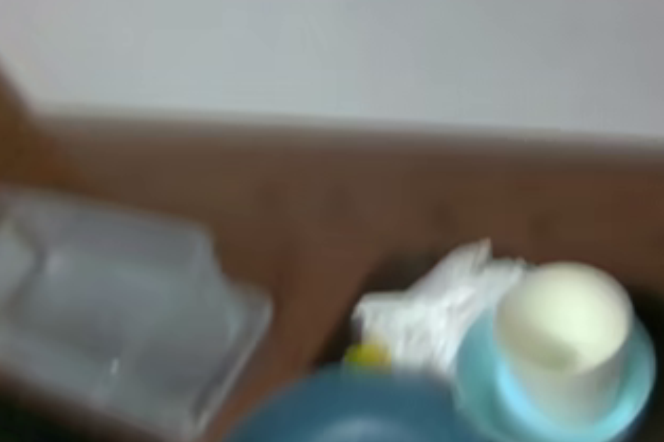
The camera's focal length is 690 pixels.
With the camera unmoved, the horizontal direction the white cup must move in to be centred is left.
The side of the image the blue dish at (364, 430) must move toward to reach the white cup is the right.
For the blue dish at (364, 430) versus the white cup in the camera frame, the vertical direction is down.
